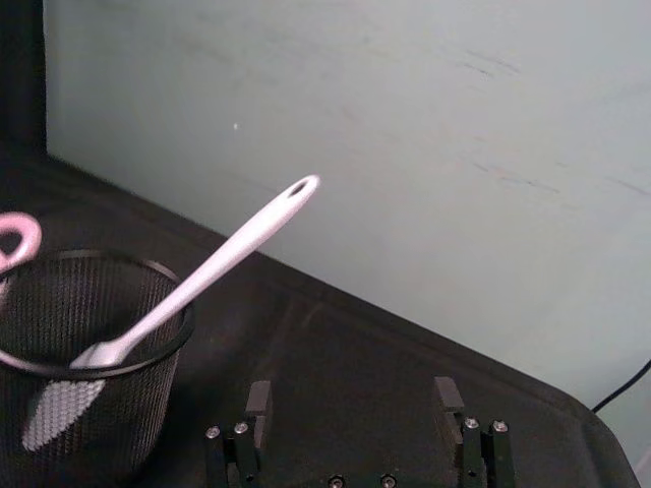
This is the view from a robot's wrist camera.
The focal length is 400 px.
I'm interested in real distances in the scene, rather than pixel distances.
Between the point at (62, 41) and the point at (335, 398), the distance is 861mm.
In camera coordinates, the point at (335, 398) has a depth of 321mm.
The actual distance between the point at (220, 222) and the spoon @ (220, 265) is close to 655mm.
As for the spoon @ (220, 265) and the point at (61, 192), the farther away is the point at (61, 192).
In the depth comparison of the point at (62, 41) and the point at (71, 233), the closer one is the point at (71, 233).
